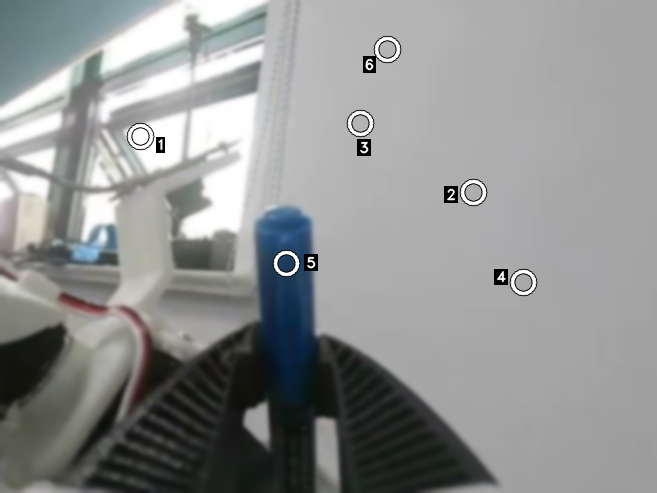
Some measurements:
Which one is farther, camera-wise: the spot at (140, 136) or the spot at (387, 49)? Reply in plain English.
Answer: That's the spot at (140, 136).
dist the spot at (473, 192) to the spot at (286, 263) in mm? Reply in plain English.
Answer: Estimated: 442 mm.
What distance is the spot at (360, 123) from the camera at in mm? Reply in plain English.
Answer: Depth: 633 mm.
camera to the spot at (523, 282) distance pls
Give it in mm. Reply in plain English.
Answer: Approximately 481 mm.
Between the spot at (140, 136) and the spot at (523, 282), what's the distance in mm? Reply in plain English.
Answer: Straight line: 953 mm.
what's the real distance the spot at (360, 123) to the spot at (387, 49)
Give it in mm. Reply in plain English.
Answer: That's roughly 94 mm.
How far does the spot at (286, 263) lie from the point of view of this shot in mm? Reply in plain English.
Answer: About 115 mm from the camera.
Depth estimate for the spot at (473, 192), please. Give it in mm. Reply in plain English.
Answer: About 525 mm.
